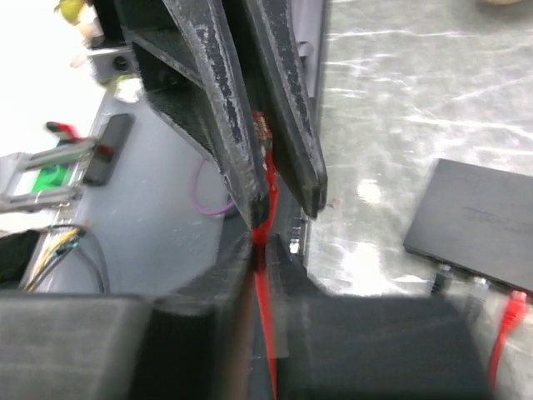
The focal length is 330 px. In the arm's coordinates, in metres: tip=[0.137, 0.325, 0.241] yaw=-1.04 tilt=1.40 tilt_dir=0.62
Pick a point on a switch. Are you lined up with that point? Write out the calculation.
Switch: at (487, 225)
Where the gripper would land, going straight down: (371, 314)
Gap right in the image ~ 0.117 m
Gap up in the image ~ 0.063 m
Image right, in the arm's axes = (cos(yaw), sin(yaw)) = (cos(-1.04), sin(-1.04)) = (0.506, -0.862)
Image up, in the arm's axes = (-sin(yaw), cos(yaw)) = (0.862, 0.506)
Move = gap right * image right + gap up * image up = 0.117 * (0.506, -0.862) + 0.063 * (0.862, 0.506) = (0.114, -0.069) m
Target = tip + move = (0.137, 0.325) + (0.114, -0.069) = (0.251, 0.256) m
Length of the move = sqrt(0.114**2 + (-0.069)**2) = 0.133 m
Lined up (within 0.02 m)? 0.133 >= 0.02, so no
